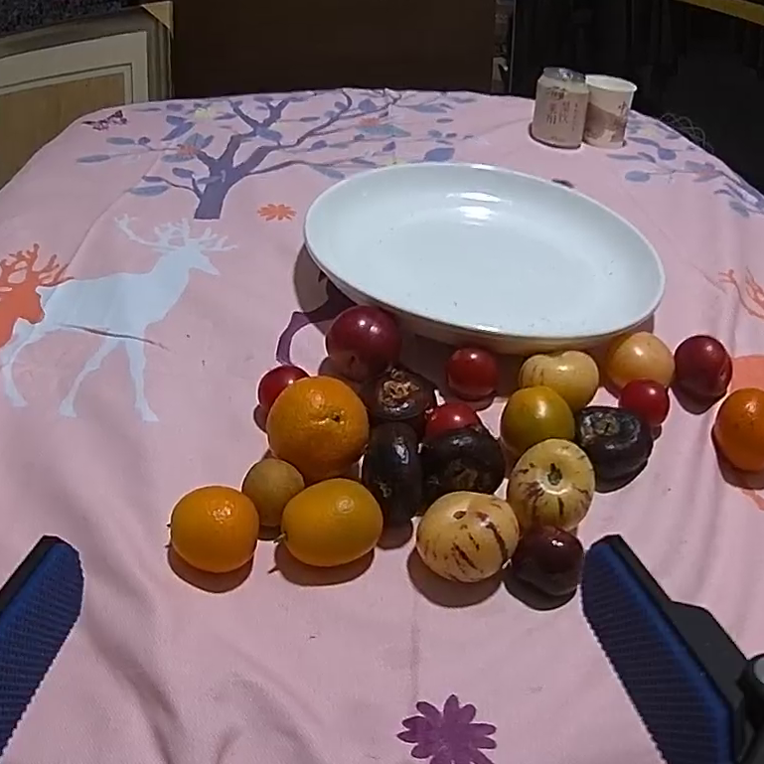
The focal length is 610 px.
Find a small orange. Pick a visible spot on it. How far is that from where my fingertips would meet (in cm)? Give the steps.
Where the fingertips would meet: pixel (329, 533), depth ≈ 13.1 cm
Small orange: pixel (332, 520), depth ≈ 23.6 cm
Forward = object depth - fingertip depth = 23.6 - 13.1 = 10.5 cm
Right of the fingertips ≈ 0.1 cm
Down from the fingertips ≈ 2.3 cm
Distance = sqrt(forward^2 + right^2 + down^2) = sqrt(10.5^2 + 0.1^2 + 2.3^2) = 10.7 cm
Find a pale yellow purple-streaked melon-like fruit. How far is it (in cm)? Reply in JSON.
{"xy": [469, 534], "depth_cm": 22.1}
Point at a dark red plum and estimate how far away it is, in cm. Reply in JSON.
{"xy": [548, 561], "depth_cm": 22.3}
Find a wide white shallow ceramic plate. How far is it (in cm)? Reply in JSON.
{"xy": [340, 236], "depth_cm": 43.6}
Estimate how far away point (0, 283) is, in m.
0.41
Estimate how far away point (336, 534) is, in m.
0.23
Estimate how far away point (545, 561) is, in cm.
22.3
